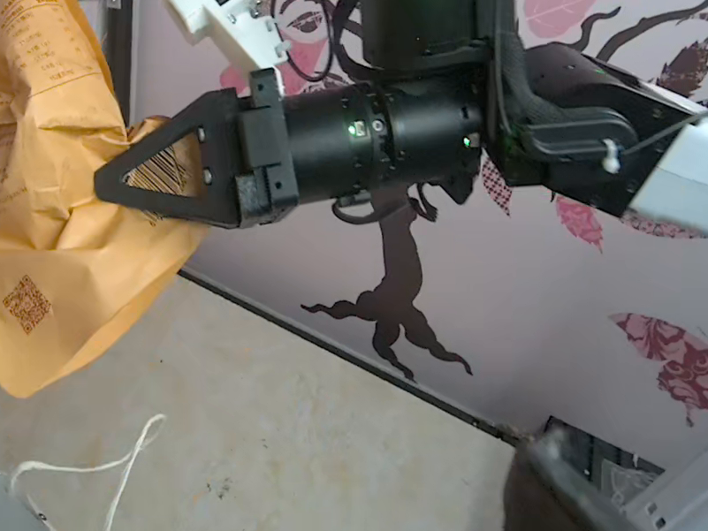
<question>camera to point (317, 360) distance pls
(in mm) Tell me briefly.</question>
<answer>I'd say 872 millimeters.</answer>
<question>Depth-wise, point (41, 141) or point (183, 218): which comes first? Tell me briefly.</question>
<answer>Point (41, 141).</answer>
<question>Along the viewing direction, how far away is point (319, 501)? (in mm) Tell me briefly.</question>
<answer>706 millimeters.</answer>
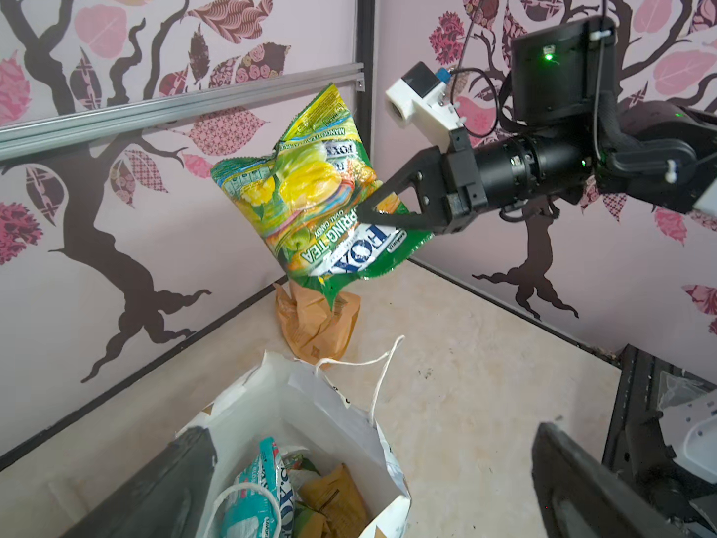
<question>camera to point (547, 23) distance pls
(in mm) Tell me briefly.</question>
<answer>I'd say 542 millimeters.</answer>
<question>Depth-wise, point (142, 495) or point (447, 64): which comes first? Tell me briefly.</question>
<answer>Point (142, 495).</answer>
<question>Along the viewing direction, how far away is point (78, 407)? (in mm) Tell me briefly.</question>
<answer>616 millimeters.</answer>
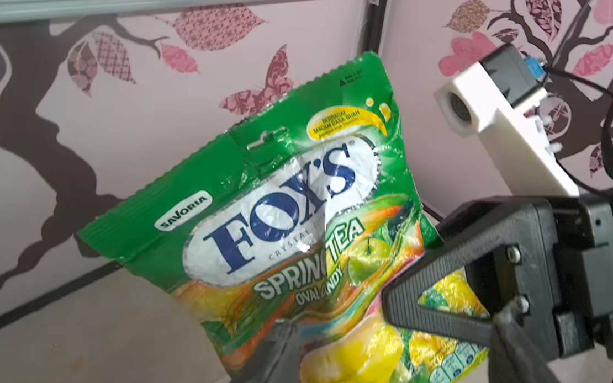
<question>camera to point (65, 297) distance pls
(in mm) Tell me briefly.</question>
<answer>I'd say 702 millimeters.</answer>
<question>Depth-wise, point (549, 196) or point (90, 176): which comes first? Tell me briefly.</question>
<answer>Point (549, 196).</answer>
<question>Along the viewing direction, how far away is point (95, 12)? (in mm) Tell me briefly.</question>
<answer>501 millimeters.</answer>
